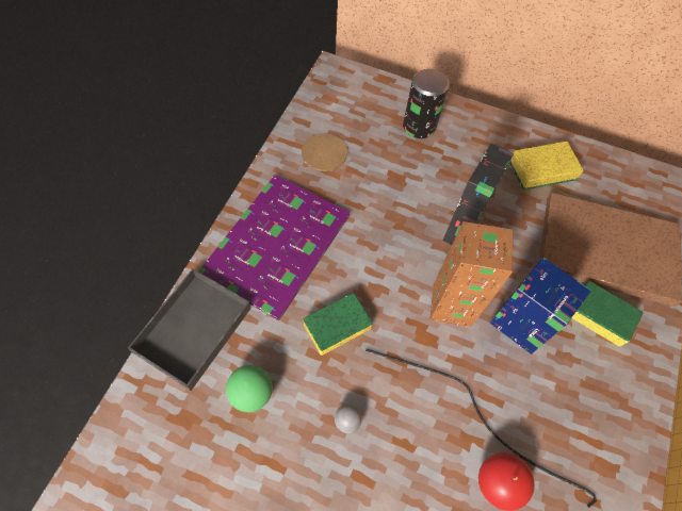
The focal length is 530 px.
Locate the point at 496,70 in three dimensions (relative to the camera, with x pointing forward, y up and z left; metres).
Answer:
(1.134, 0.394, -0.330)

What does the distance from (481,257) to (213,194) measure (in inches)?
52.52

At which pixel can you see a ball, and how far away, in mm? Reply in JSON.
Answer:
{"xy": [347, 418], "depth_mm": 742}

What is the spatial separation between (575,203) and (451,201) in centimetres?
21.9

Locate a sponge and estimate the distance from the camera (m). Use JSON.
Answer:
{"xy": [609, 315], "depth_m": 0.842}

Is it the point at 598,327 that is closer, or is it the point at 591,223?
the point at 598,327

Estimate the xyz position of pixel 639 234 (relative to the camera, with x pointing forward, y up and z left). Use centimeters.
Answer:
(92.7, 3.6, -51.8)

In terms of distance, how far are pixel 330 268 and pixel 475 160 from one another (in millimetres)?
364

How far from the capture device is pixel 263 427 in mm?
769

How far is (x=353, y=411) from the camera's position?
0.749 m

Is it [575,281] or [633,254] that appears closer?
[575,281]

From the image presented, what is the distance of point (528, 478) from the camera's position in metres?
0.695

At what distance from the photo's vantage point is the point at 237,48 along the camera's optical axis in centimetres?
218.1

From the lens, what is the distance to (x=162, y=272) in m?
1.693

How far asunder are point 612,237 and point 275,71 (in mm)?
1581

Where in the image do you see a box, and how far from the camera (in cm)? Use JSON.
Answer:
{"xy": [540, 306], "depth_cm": 73.1}

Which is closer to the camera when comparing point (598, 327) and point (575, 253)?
point (598, 327)

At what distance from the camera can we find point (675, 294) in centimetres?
87.6

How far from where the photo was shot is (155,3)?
2.289m

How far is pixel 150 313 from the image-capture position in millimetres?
1626
